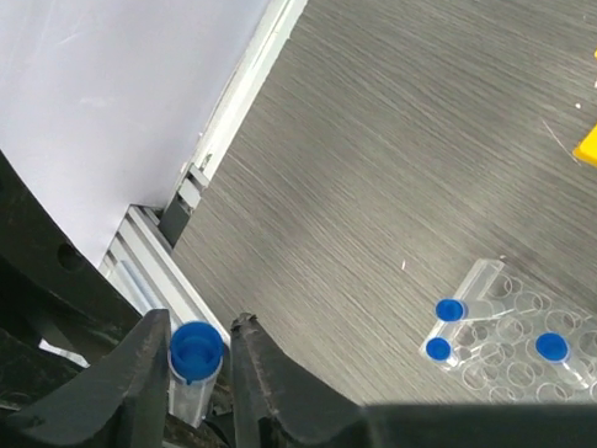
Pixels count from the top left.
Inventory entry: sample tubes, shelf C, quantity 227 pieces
(1) From the camera's point of view, is the spot at (249, 12) or the spot at (464, 369) farther away? Tell me briefly.
Solution: I think the spot at (249, 12).
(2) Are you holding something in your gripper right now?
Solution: Yes, a capped tube.
(3) If you measured from the camera, would the spot at (513, 378) or the blue cap seen at (197, 352) be closer? Use a full sentence.
Solution: It looks like the blue cap seen at (197, 352) is nearer.
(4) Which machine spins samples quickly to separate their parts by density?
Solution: A centrifuge.
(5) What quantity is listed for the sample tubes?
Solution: 227 pieces
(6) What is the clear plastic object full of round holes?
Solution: It is a rack for holding tubes.
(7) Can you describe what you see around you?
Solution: My dark gripper is over a grey, streaked surface, with a clear tube with a blue top between its fingers. A transparent rack with more blue-topped tubes sits at the lower right, and part of a yellow object shows at the right edge. A pale panel and metal framing are at the upper left.
